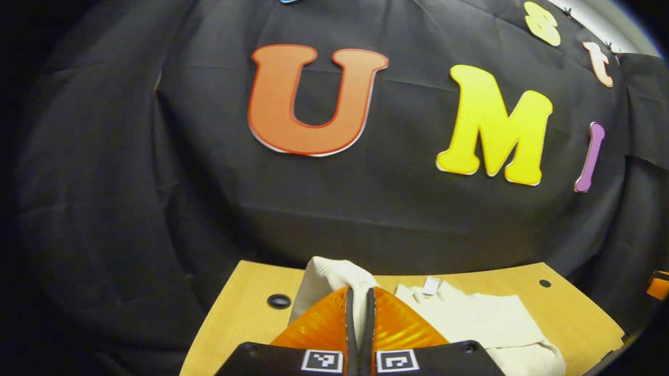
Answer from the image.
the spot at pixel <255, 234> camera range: 58.9cm
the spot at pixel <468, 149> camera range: 46.3cm
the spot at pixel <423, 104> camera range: 45.6cm
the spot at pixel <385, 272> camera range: 59.3cm
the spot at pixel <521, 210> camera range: 49.6cm
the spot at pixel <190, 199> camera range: 57.0cm
